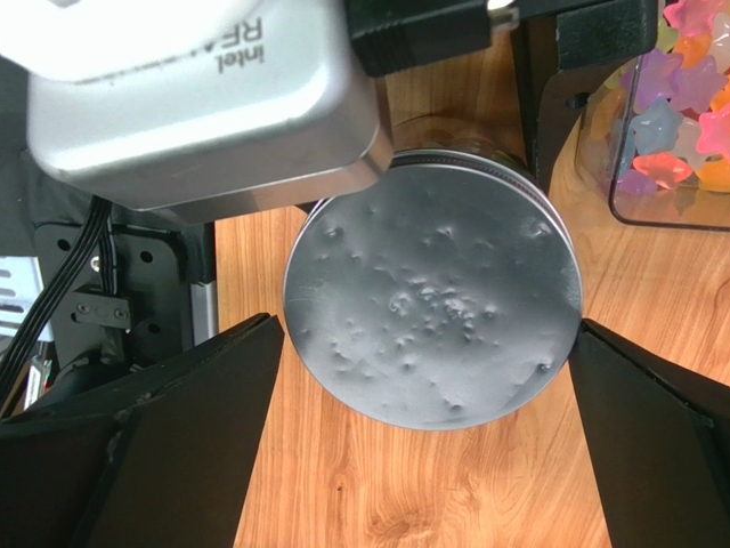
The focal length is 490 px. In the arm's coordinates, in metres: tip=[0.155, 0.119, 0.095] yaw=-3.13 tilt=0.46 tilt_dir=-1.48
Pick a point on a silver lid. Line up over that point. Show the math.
Silver lid: pixel (434, 291)
Where the gripper would land: (420, 328)
Error right in the image ≈ 0.004 m
Error up in the image ≈ 0.017 m
Image right, in the arm's axes = (cos(yaw), sin(yaw)) = (cos(-3.13), sin(-3.13)) = (-1.000, -0.012)
Image up, in the arm's axes = (-sin(yaw), cos(yaw)) = (0.012, -1.000)
Move = error right × image right + error up × image up = 0.004 × (-1.000, -0.012) + 0.017 × (0.012, -1.000) = (-0.004, -0.017) m
New position = tip + move = (0.155, 0.119) + (-0.004, -0.017) = (0.151, 0.102) m
Distance to move = √((-0.004)² + (-0.017)²) = 0.017 m
Lined up already (within 0.02 m)? 0.017 < 0.02, so yes
